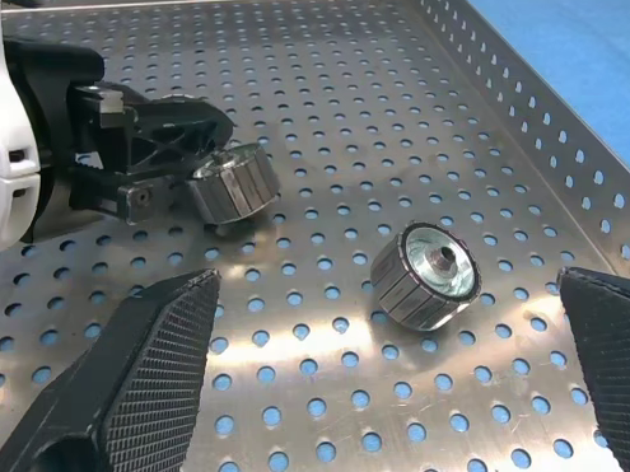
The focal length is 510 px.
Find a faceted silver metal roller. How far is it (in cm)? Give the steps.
Position in the image: (425, 275)
Edges: (388, 314), (461, 241)
Apparent size = sqrt((461 - 388)**2 + (314 - 241)**2) = 103 px
Actual size ~ 4.3 cm
Depth = focal length * actual size / apparent size = 510 * 4.3 / 103 = 21.3 cm
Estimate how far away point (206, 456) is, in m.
0.174
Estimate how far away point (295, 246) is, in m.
0.240
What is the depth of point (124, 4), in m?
0.411
